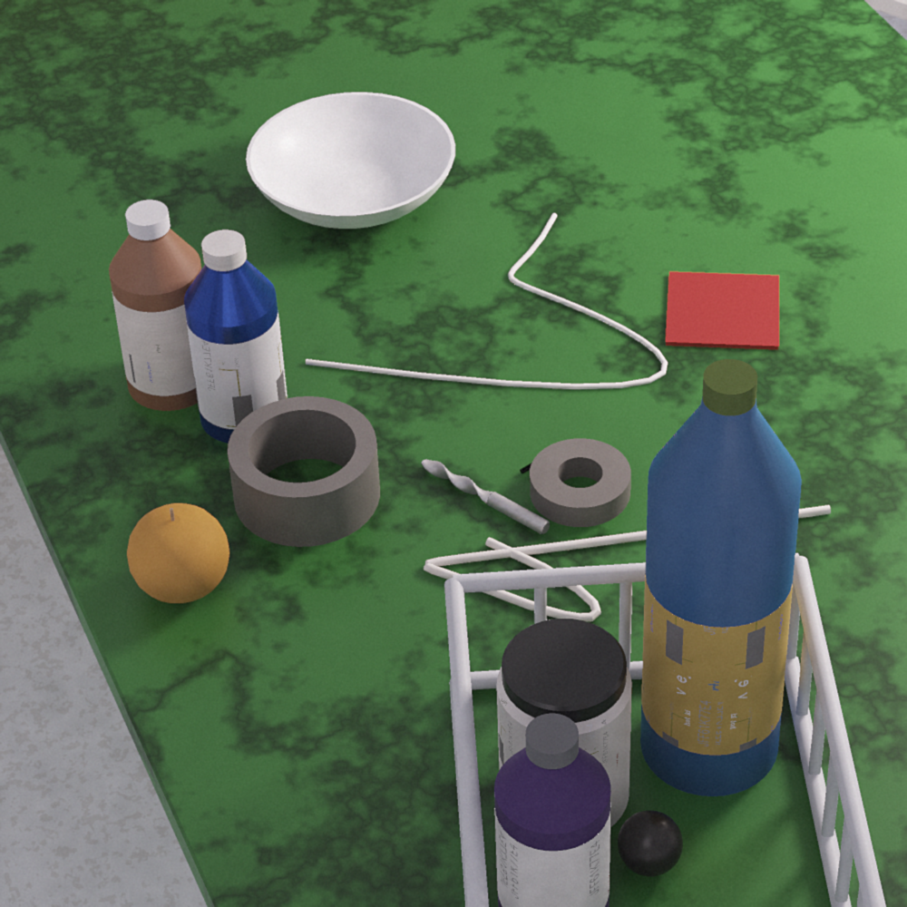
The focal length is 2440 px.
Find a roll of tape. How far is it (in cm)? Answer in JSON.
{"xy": [309, 502], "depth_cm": 167.7}
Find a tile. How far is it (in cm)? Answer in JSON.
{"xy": [723, 310], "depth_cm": 187.4}
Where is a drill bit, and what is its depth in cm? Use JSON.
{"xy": [490, 498], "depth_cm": 172.2}
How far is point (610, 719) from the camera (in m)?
1.439
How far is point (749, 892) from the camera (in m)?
1.475
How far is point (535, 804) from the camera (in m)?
1.376
